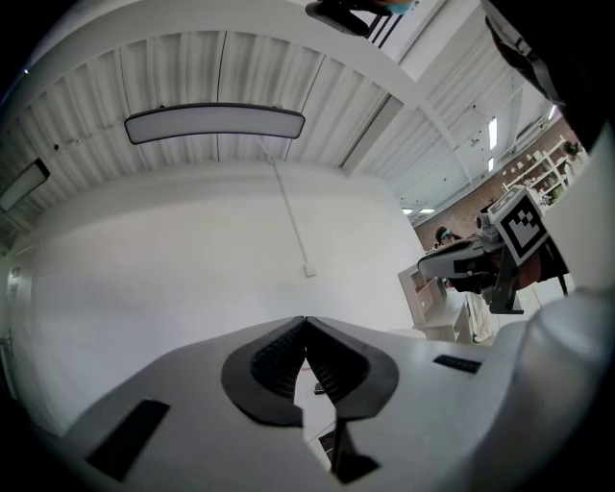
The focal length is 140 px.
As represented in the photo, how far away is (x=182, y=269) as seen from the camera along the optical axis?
732mm

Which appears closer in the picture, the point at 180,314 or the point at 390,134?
the point at 180,314

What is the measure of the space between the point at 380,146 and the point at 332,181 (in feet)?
2.389

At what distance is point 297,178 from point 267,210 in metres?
0.541

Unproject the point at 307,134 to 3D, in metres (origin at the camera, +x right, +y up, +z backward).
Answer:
(0.020, 1.107, -1.214)

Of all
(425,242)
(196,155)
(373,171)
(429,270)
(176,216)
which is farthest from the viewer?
(425,242)

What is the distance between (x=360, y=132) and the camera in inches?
51.70

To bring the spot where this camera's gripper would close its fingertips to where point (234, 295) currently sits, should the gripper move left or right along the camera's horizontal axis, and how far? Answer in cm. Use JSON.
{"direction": "left", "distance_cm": 43.0}

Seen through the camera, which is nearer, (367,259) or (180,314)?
(180,314)

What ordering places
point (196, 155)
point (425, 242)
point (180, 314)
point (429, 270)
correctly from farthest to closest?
point (425, 242), point (196, 155), point (180, 314), point (429, 270)

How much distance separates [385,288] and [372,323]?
0.363 meters

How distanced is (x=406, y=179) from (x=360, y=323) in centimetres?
275.3

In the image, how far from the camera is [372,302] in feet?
3.658

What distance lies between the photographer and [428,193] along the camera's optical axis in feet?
10.110

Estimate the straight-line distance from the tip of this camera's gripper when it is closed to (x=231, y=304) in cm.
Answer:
84.9

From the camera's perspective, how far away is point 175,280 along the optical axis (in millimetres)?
693

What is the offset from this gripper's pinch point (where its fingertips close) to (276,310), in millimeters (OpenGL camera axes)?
(-187, -350, -739)

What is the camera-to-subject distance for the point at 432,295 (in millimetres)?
1259

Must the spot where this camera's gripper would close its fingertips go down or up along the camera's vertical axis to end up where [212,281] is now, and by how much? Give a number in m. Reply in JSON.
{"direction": "down", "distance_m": 0.158}

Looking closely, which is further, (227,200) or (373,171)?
(373,171)

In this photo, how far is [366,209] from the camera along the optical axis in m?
1.588

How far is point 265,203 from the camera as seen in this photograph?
113.7cm

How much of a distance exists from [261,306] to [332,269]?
0.586 metres

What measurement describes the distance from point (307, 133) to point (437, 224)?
504.9 cm

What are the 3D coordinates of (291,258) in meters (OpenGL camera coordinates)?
(-0.096, -0.091, -1.026)

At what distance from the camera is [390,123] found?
109.1 cm

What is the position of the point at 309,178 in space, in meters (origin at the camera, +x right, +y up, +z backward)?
(0.052, 0.728, -1.457)
